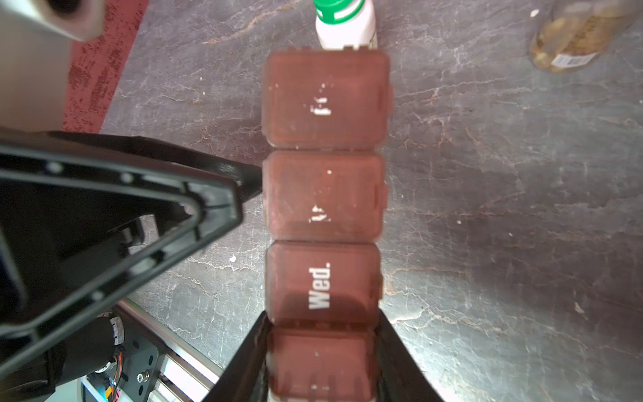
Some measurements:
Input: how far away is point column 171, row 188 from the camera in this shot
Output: 2.8 inches
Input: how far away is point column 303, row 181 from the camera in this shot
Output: 2.8 inches
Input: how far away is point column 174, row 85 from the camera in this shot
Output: 15.5 inches
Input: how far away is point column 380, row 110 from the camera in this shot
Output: 2.7 inches
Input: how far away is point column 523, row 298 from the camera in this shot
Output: 7.1 inches
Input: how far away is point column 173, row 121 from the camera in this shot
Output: 14.8 inches
